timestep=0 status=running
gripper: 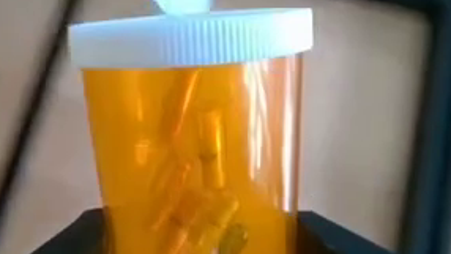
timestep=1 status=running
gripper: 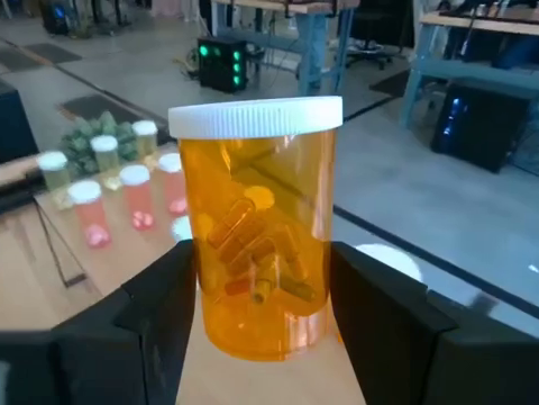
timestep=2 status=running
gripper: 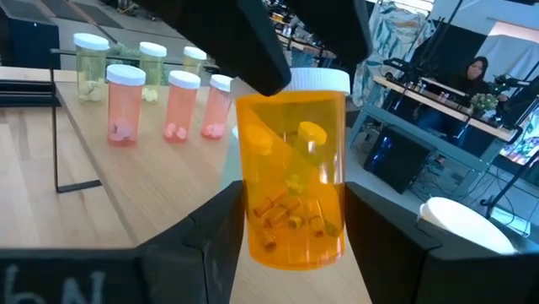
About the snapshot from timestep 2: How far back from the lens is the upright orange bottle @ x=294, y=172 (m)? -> about 0.094 m
